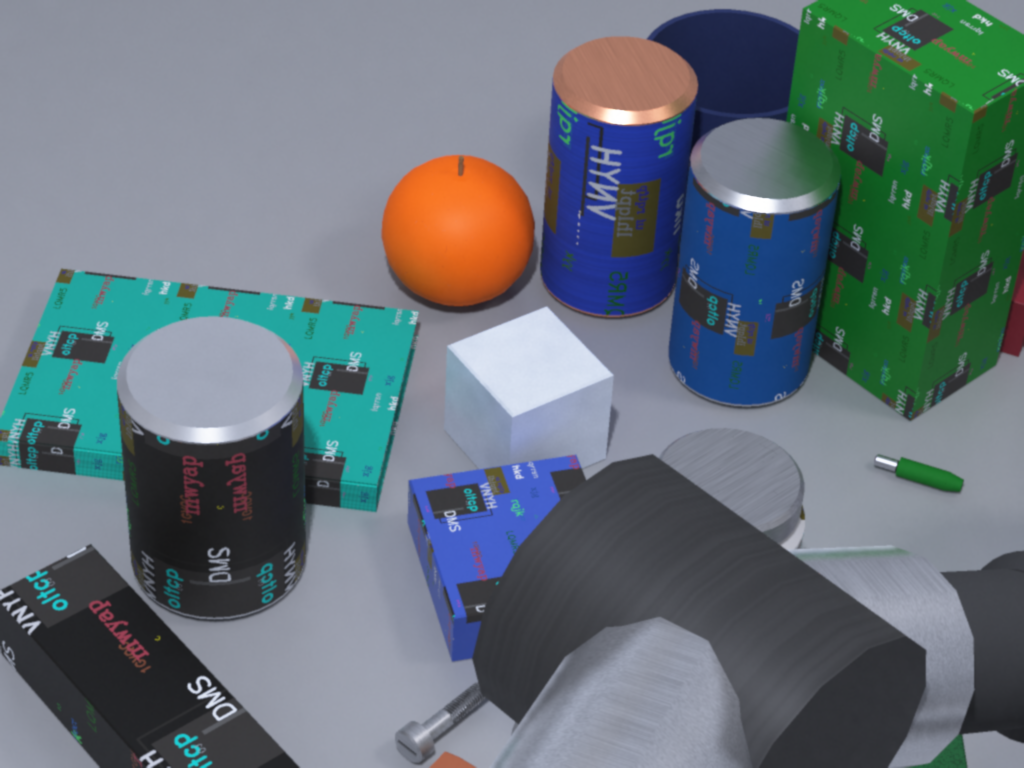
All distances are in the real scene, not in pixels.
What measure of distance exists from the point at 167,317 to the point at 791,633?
2.018 feet

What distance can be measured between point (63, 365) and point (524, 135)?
29.4 cm

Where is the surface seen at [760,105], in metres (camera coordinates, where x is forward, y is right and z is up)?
(1.297, 0.126, 0.142)

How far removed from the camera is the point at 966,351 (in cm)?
117.2

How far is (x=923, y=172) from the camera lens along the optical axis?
42.98 inches

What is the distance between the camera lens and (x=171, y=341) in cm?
102.7

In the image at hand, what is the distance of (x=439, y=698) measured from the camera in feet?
3.408

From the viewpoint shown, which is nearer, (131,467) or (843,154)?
(131,467)

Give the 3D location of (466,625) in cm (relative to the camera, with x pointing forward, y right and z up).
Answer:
(104.0, -1.9, -9.8)

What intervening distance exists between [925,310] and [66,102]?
0.471m

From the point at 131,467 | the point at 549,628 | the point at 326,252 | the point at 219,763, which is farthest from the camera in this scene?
the point at 326,252

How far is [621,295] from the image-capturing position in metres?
1.202

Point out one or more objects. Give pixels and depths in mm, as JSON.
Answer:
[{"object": "block", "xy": [527, 394], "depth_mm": 1097}]

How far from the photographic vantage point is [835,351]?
1191 millimetres

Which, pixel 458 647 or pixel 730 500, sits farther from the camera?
pixel 458 647

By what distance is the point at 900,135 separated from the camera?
109.3 centimetres

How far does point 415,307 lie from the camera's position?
1.216m

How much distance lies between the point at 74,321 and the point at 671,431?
0.915ft
